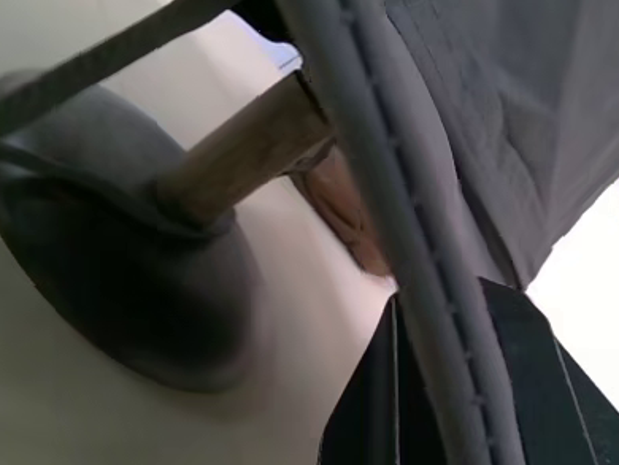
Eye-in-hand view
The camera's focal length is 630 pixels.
Operator: what is distance of point <605, 426> to the camera
Robot: 60 millimeters
Operator: Along the viewing direction, how far away is point <537, 418>?
Robot: 60 millimeters
Operator: What distance is there between point <24, 194> and point <524, 327>?
Robot: 153 millimeters
Operator: Guess how far point <524, 327> is from the lens.
Robot: 70 millimeters
Operator: Is point <24, 194> at a shallower depth than point <565, 15>? Write 1 for yes and 0 for no.
Robot: 0
Operator: how far away is point <175, 380> from point <537, 418>
Robot: 145 millimeters
Operator: Which lies at the greater depth: point <175, 380> or point <143, 189>?
Robot: point <143, 189>
Operator: How far would I have to move to get from point <605, 426> to point <565, 15> in a straight line?
Robot: 103 millimeters
